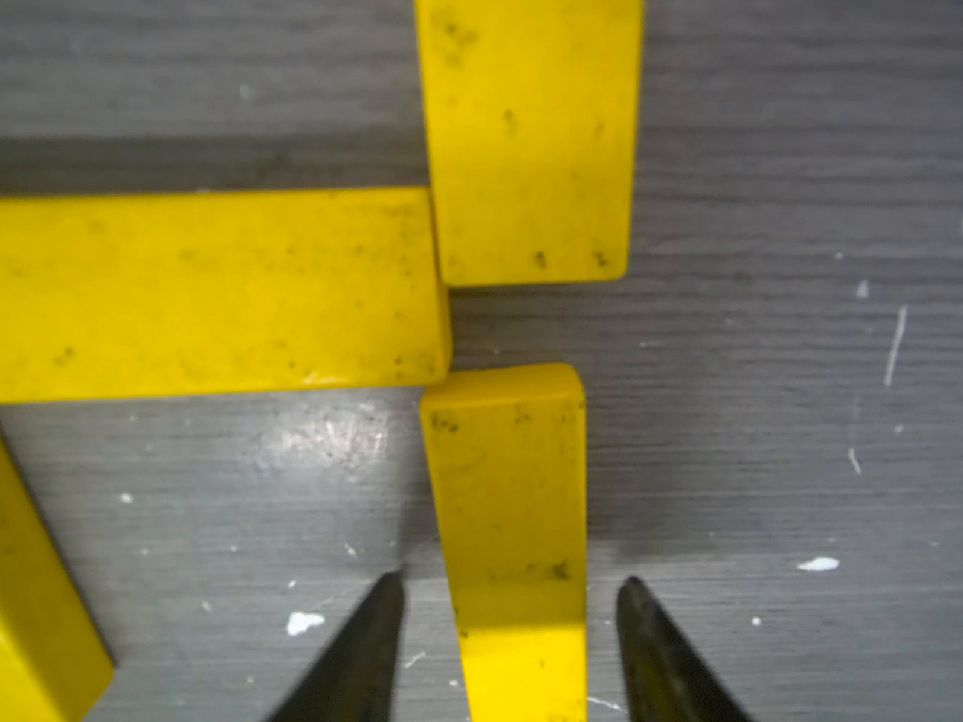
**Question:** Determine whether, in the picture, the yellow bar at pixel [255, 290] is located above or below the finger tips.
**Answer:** Above

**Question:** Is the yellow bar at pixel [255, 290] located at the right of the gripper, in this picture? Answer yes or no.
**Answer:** No

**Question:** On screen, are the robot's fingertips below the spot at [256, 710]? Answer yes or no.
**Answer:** No

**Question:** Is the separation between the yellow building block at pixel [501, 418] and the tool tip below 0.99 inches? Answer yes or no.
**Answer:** No

